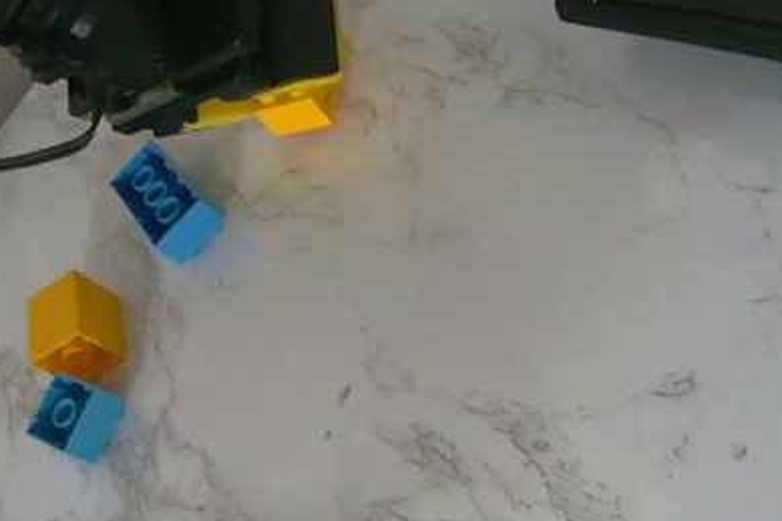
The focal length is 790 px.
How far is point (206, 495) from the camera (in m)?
0.317
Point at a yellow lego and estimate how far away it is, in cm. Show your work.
Location: (77, 316)
Endpoints: (31, 326), (123, 326)
Apparent size = 123 − 31 = 92 px
Real size ≈ 4.2 cm
Distance from the camera = focal length × real size / apparent size = 790 × 4.2 / 92 = 36.1 cm
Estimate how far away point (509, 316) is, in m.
0.280
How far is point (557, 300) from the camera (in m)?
0.273
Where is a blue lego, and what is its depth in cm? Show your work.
Location: (179, 222)
Endpoints: (142, 226), (187, 186)
Apparent size = √((187 − 142)² + (226 − 186)²) = 60 px
Real size ≈ 2.9 cm
Distance from the camera = focal length × real size / apparent size = 790 × 2.9 / 60 = 38.2 cm
